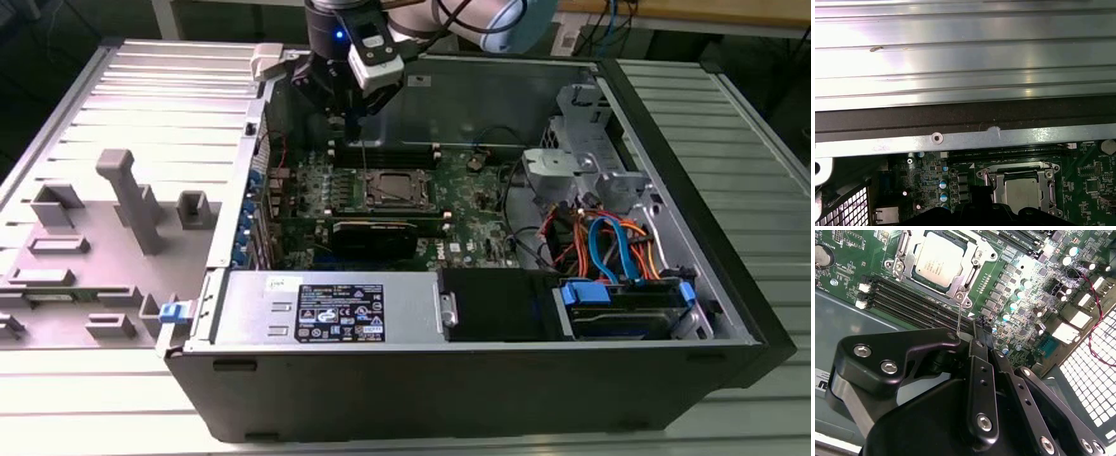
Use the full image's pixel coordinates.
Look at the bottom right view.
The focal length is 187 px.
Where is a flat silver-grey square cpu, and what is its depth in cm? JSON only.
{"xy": [938, 259], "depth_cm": 18.4}
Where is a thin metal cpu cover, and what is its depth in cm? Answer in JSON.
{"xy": [966, 279], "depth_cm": 19.4}
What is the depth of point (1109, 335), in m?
0.160
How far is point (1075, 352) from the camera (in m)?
0.188
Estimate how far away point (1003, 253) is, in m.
0.185
